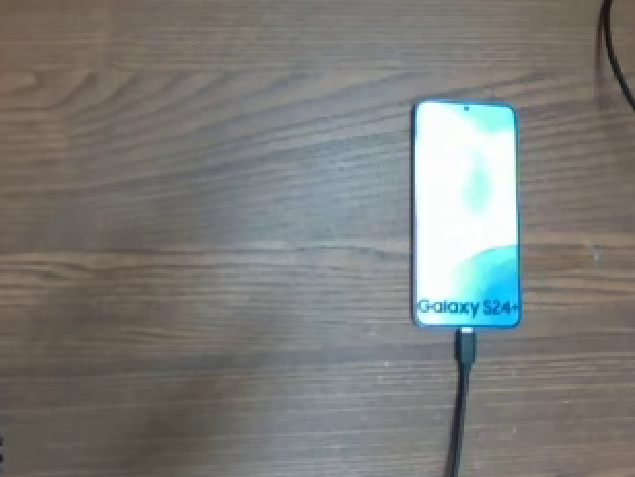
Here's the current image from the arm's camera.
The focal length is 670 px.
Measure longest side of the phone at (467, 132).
About 156 mm
